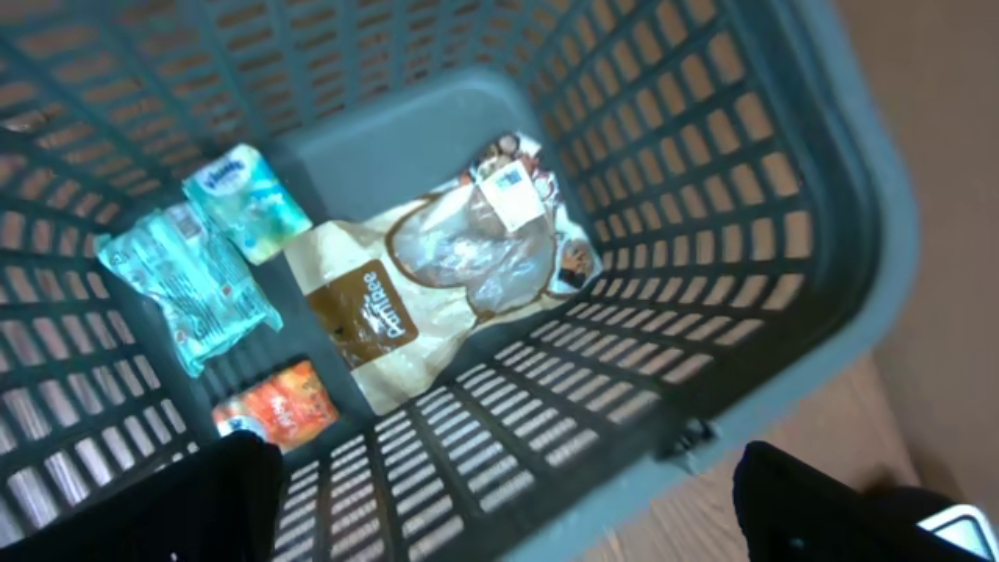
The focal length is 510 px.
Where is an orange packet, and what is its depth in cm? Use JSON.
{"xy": [278, 409], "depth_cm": 36.7}
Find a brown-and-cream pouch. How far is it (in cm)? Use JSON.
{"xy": [423, 281], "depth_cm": 39.6}
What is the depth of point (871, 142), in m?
0.233
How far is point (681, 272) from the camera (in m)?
0.357
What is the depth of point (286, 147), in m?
0.394
